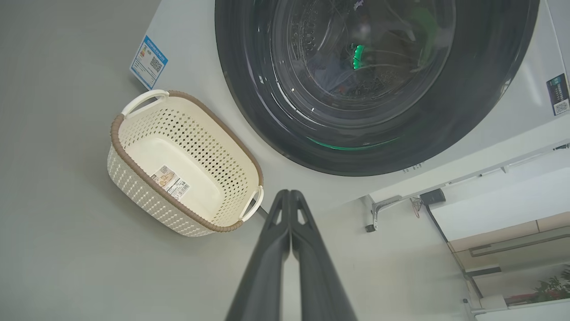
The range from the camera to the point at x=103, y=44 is 52.7 centimetres.
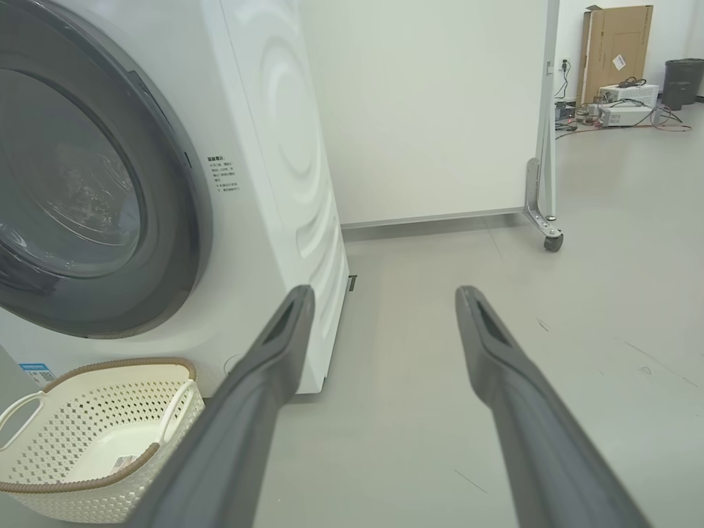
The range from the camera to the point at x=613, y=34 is 246.6 centimetres.
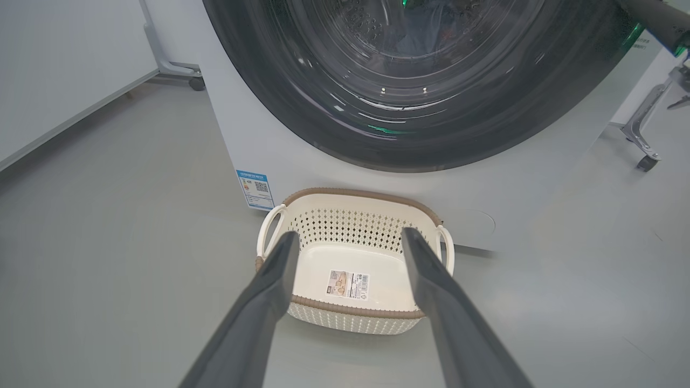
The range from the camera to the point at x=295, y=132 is 42.1 centimetres.
